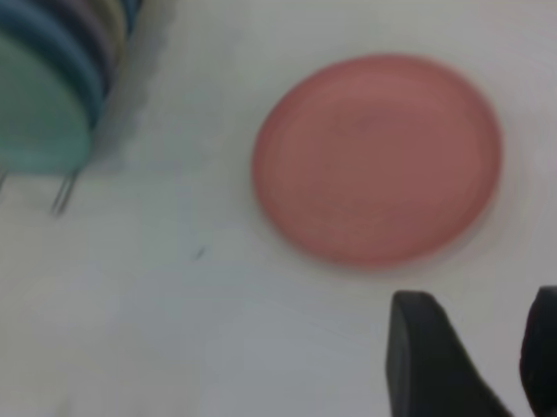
<question>Is the gripper opening of 40 cm too narrow to fit around the pink plate near x=377, y=160? Yes or no?</question>
<answer>no</answer>
<question>In this wrist-camera shot, is the teal-green plate near x=1, y=104 to the right or the left of the pink plate near x=377, y=160?</question>
<answer>left</answer>
